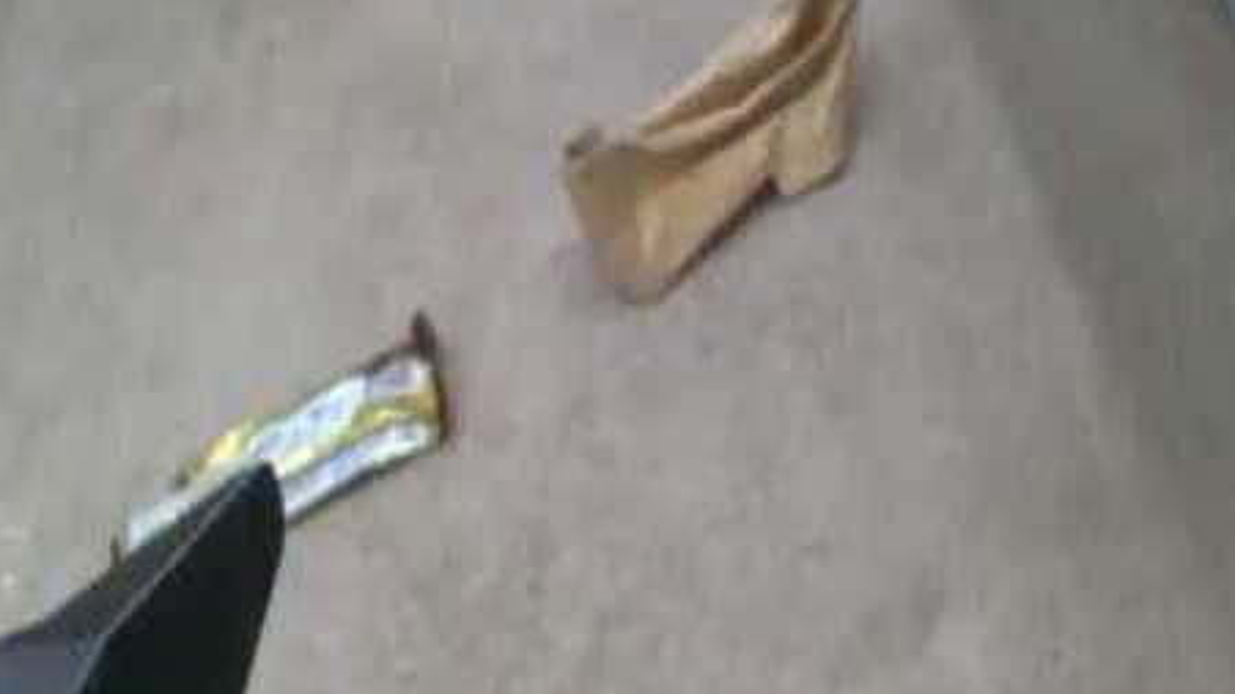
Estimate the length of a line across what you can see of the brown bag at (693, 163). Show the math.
Actual size ≈ 16.3 cm
Endpoints: (588, 239), (851, 51)
Size in pixels = √((851 − 588)² + (239 − 51)²) = 323 px
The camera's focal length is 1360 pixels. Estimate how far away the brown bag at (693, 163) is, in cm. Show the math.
Depth = focal length × actual size ÷ size in pixels = 1360 × 16.3 ÷ 323 = 68.6 cm
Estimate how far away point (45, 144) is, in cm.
105.4
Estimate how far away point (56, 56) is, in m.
1.14
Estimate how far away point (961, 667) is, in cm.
53.6
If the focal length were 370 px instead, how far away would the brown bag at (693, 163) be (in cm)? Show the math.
Depth = focal length × actual size ÷ size in pixels = 370 × 16.3 ÷ 323 = 18.7 cm
